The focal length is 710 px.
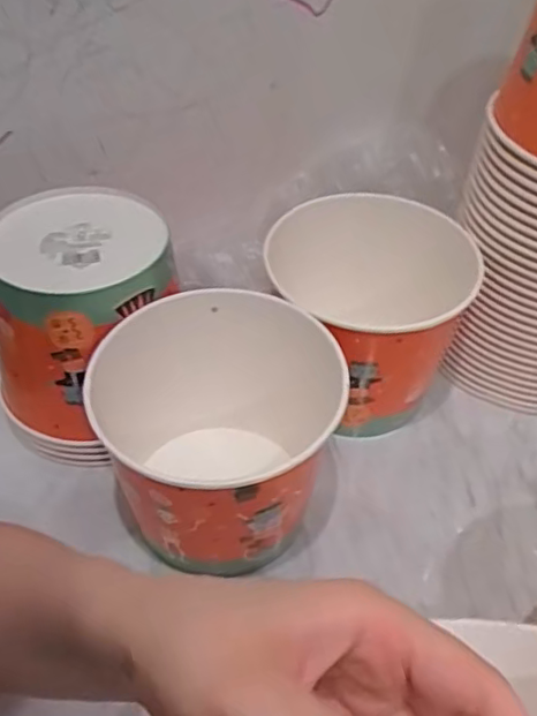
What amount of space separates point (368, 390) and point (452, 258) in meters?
0.158

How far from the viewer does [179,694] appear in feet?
0.668

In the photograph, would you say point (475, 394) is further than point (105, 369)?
Yes

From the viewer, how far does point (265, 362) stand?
0.536 meters

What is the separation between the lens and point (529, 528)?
523 millimetres

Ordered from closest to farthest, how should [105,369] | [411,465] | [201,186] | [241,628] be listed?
[241,628] < [105,369] < [411,465] < [201,186]

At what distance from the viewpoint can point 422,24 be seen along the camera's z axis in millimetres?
630

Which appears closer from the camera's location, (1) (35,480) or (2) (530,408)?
(1) (35,480)

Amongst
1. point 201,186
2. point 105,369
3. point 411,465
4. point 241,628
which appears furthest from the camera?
point 201,186

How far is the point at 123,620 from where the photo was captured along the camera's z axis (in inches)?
9.03

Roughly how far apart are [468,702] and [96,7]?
1.644 ft

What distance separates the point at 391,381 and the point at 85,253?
0.239m

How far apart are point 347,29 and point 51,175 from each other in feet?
0.895

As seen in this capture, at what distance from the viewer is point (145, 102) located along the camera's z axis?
573 millimetres

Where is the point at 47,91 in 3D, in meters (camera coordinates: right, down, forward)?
(-0.168, -0.202, 0.544)

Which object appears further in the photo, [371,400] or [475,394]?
[475,394]

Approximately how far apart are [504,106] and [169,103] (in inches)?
10.24

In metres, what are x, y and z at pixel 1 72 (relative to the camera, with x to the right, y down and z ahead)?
(-0.197, -0.211, 0.530)

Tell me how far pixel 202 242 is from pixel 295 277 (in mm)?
89

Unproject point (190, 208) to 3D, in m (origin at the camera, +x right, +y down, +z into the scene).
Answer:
(-0.068, -0.131, 0.627)

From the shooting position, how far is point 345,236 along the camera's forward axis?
0.603m

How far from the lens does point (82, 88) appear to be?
54.7cm

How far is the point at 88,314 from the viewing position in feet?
1.546
